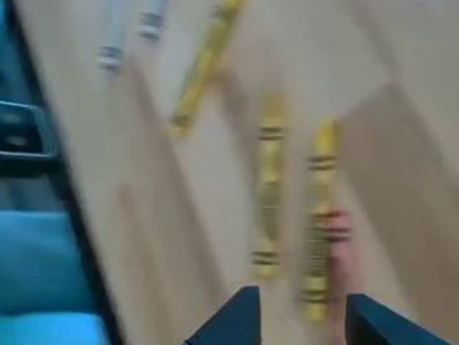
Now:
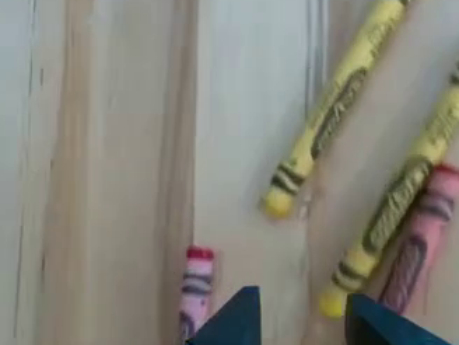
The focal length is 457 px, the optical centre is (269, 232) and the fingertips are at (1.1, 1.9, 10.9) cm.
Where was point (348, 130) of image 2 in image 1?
[281, 217]
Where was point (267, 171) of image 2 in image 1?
[250, 259]
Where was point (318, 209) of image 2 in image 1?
[287, 265]
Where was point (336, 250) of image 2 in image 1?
[303, 283]
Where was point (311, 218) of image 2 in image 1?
[285, 270]
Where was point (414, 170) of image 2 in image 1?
[318, 222]
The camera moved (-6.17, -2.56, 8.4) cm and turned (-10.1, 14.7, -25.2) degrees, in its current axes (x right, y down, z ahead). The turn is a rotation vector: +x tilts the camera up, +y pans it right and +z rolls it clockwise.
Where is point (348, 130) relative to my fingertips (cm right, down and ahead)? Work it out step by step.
In image 1: (281, 217)
Lens distortion: small
Without the rotation = (281, 217) rotated by (10.1, -14.7, 25.2) degrees = (188, 116)
Disparity in x = 188 - 348 = -160 px
Pixels from centre = 188 - 269 = -81 px
Depth = (focal length * move right - pixels from centre * move ahead) / disparity = (457 * (-6.17) - (-81) * 8.4) / (-160) = (-2819.69 - (-680.4)) / (-160) = -2139.29 / (-160) = 13.4 cm
Right of the camera = (x - centre x) * depth / focal length = (348 - 269) * 13.4 / 457 = 2.3 cm
Down from the camera = (y - centre y) * depth / focal length = (130 - 232) * 13.4 / 457 = -3.0 cm
From the fingertips = (right, down, depth) - fingertips = (2.3, -3.0, 13.4) - (1.1, 1.9, 10.9) = (1.2, -4.9, 2.5) cm
Would the fingertips close on that exact spot? no
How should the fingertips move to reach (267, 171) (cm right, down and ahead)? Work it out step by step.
In image 1: (250, 259)
Lens distortion: small
Without the rotation = (250, 259) rotated by (10.1, -14.7, 25.2) degrees = (139, 142)
Disparity in x = 139 - 267 = -128 px
Pixels from centre = 139 - 269 = -130 px
Depth = (focal length * move right - pixels from centre * move ahead) / disparity = (457 * (-6.17) - (-130) * 8.4) / (-128) = (-2819.69 - (-1092)) / (-128) = -1727.69 / (-128) = 13.5 cm
Right of the camera = (x - centre x) * depth / focal length = (267 - 269) * 13.5 / 457 = -0.1 cm
Down from the camera = (y - centre y) * depth / focal length = (171 - 232) * 13.5 / 457 = -1.8 cm
From the fingertips = (right, down, depth) - fingertips = (-0.1, -1.8, 13.5) - (1.1, 1.9, 10.9) = (-1.2, -3.7, 2.6) cm
Would the fingertips close on that exact spot? no
